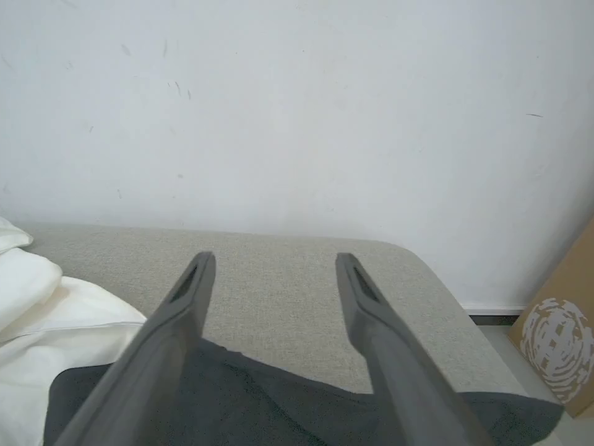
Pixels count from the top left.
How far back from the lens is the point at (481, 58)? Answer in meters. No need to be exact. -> 0.53
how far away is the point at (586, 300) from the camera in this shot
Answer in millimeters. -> 714
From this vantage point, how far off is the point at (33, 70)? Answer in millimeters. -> 461
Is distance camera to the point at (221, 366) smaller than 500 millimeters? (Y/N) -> Y
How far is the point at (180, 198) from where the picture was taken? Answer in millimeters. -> 608
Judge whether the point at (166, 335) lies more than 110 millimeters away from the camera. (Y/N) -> N
